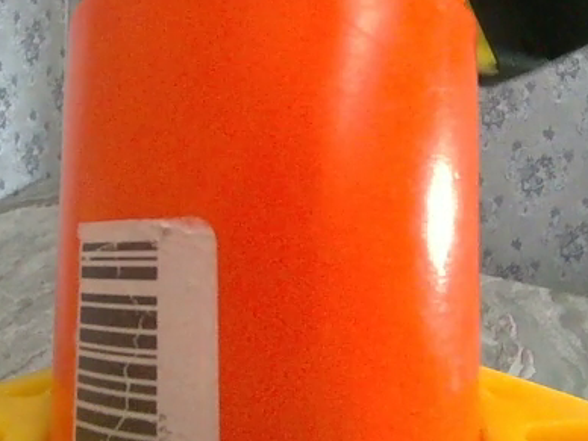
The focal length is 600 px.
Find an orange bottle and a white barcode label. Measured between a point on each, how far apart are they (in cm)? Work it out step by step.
Orange bottle: at (267, 350), depth ≈ 5.3 cm
White barcode label: at (146, 434), depth ≈ 5.4 cm
Offset in the image plane ≈ 1.4 cm
Depth offset = 5.4 - 5.3 = 0.1 cm
Distance = √(offset in the image plane² + depth offset²) = √(1.4² + 0.1²) = 1.4 cm
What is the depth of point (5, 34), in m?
0.604
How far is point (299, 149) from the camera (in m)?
0.054
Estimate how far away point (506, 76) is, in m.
0.173
